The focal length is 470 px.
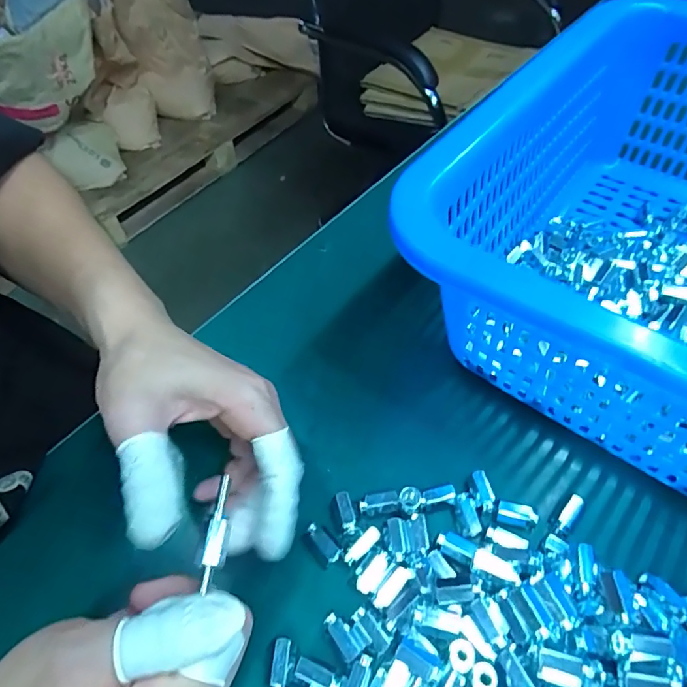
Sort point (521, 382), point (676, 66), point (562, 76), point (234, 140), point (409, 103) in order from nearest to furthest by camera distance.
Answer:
point (521, 382) < point (562, 76) < point (676, 66) < point (409, 103) < point (234, 140)

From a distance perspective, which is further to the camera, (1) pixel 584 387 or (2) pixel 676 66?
(2) pixel 676 66

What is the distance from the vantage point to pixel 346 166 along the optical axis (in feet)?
5.164

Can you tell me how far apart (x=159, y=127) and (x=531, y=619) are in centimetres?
192.0

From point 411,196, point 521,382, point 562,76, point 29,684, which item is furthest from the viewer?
point 562,76

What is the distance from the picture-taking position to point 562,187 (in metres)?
0.402

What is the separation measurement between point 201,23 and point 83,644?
2.144 meters

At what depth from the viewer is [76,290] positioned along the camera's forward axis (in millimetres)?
262

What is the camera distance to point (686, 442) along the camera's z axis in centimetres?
21.8

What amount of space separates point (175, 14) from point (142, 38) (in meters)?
0.132

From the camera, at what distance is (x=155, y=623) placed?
0.182m

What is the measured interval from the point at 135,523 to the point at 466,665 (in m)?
0.156

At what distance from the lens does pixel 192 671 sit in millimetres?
179

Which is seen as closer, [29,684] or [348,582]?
[29,684]

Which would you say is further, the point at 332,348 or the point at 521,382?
the point at 332,348

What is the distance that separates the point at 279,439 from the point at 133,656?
0.097 m

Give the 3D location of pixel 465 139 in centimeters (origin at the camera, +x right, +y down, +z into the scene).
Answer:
(6.7, -11.2, 25.3)

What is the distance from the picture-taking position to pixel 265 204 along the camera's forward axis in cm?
169.8

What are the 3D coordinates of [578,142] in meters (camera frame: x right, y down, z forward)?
(0.202, -0.172, 0.392)

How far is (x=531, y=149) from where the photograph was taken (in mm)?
318

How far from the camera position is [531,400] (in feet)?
0.936

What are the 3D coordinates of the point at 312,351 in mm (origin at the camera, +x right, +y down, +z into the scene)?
(-22, 5, 341)

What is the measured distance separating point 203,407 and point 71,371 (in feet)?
0.732
